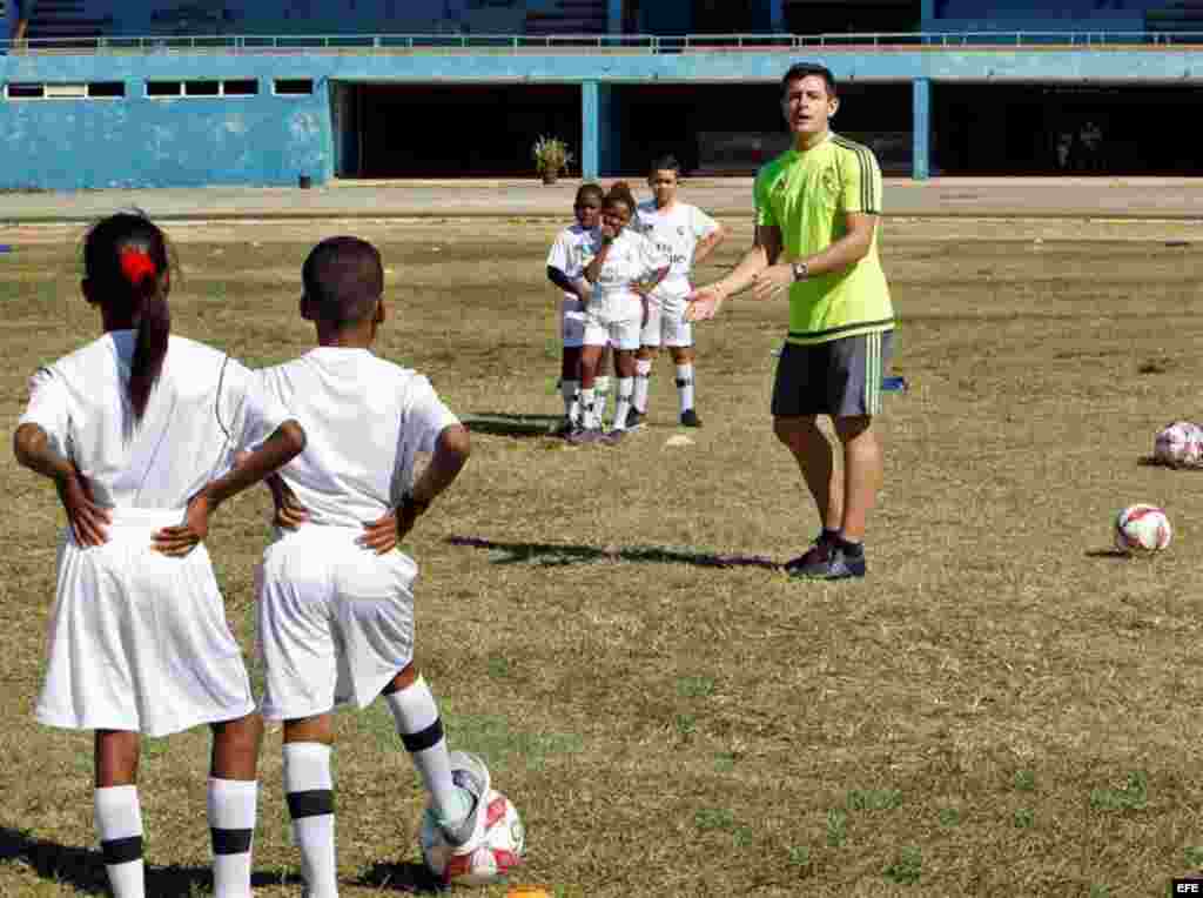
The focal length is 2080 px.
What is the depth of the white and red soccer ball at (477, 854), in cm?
591.0
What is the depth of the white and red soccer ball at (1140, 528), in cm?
1062.5
